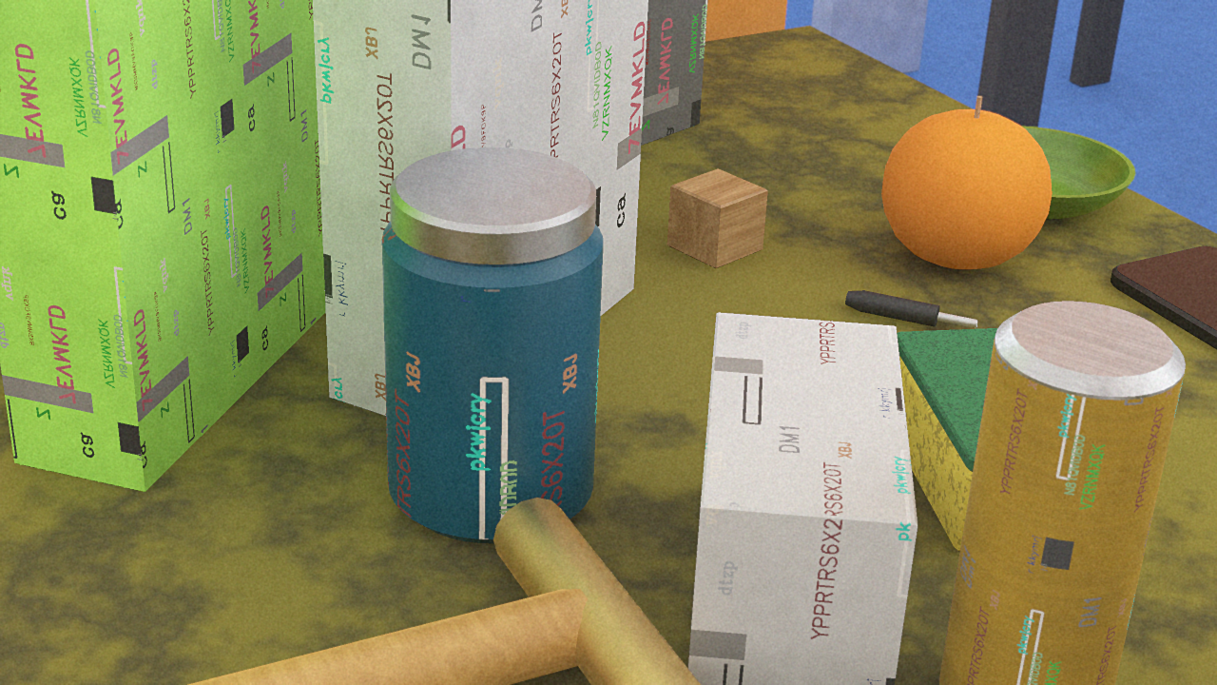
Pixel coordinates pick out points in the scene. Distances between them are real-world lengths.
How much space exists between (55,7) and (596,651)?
269 millimetres

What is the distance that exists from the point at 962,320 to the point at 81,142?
1.283 ft

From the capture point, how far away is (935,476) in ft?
2.160

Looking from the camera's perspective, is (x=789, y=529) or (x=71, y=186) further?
(x=71, y=186)

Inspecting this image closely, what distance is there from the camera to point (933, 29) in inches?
162.83

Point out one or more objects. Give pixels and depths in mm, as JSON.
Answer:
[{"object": "plug", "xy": [903, 309], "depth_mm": 793}, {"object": "can", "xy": [1061, 496], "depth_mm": 499}]

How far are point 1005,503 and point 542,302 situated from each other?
0.167 meters

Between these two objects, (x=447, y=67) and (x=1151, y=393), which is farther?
(x=447, y=67)

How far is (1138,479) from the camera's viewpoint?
0.499 metres

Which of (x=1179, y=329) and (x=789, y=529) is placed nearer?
(x=789, y=529)

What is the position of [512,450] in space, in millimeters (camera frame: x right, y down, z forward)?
(-33, 37, 610)

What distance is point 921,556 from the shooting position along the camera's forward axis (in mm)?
638

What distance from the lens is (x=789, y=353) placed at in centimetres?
61.1

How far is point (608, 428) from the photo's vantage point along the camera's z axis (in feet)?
2.321

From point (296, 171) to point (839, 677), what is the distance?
319 millimetres

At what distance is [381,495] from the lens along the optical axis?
659mm

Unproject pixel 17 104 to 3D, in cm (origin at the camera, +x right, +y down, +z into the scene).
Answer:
(-19.7, -8.0, 59.2)

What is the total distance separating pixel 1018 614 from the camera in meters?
0.521
